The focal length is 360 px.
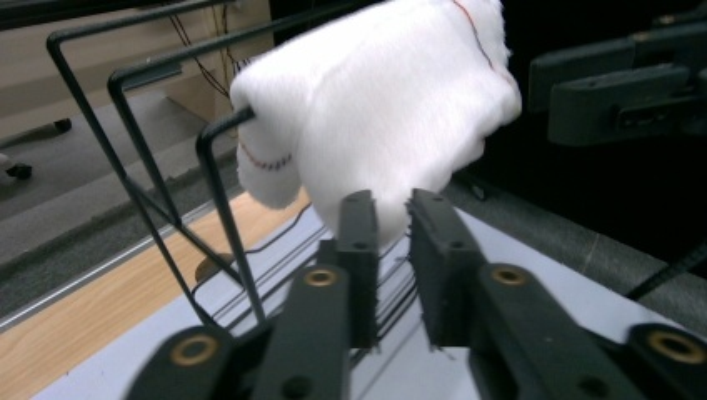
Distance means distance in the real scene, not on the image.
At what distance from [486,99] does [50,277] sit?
136.7 centimetres

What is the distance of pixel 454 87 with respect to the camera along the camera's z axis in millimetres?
141

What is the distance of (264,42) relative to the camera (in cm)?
152.8

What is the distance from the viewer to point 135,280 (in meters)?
0.387

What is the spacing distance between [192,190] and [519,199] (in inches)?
49.31

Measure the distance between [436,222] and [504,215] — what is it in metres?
1.351

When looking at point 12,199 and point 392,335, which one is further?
point 12,199

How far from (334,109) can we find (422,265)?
0.046m

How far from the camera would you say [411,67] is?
4.94 inches

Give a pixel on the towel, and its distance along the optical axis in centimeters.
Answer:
(384, 117), 11.2 centimeters

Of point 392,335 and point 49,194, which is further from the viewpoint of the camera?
point 49,194

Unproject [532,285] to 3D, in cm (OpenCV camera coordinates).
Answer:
(3.2, 1.5, 6.5)

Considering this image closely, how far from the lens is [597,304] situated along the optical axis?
1.204 ft

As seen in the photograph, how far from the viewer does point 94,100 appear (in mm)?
1158

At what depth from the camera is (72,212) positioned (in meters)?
1.268

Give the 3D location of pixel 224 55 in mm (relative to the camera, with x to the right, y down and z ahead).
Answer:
(-508, -566, 1410)

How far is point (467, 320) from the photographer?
0.076 m

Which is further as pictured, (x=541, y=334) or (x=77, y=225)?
(x=77, y=225)
